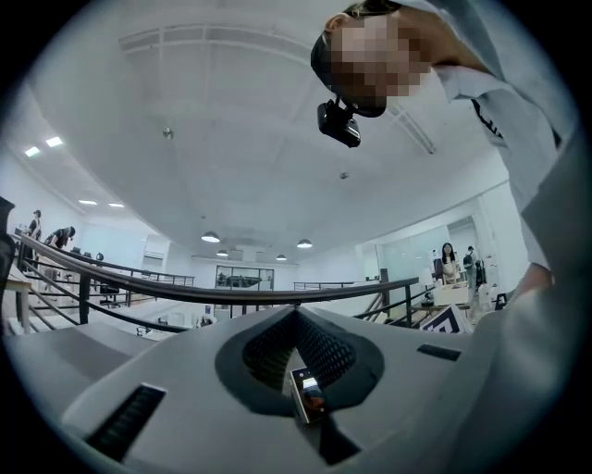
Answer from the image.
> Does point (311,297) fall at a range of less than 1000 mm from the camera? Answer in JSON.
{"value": true}
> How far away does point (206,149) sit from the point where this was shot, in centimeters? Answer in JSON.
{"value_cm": 234.0}
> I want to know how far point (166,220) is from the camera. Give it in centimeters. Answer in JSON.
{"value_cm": 323.5}
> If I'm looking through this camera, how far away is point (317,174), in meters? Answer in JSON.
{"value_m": 3.198}
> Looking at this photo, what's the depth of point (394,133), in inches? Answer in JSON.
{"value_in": 75.9}
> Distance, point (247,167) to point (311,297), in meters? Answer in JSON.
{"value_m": 3.157}
